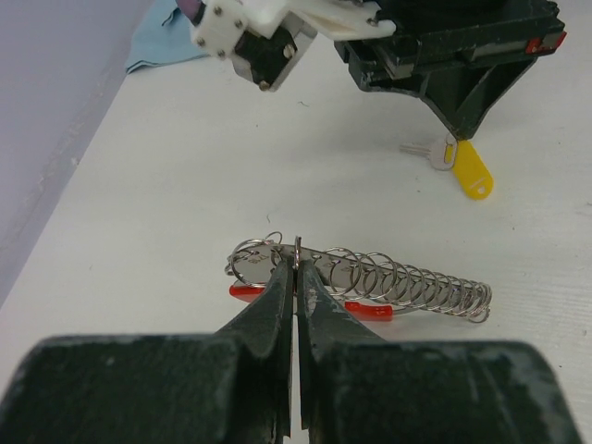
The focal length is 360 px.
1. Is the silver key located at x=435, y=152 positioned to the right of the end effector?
yes
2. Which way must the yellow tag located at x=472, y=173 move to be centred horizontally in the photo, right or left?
left
